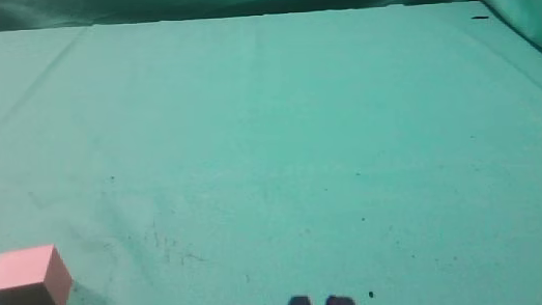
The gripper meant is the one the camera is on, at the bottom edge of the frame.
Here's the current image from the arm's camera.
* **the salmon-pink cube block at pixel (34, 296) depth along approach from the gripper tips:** 4.5 inches
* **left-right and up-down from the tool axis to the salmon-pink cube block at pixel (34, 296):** 5.5 inches to the left, then 3.2 inches down
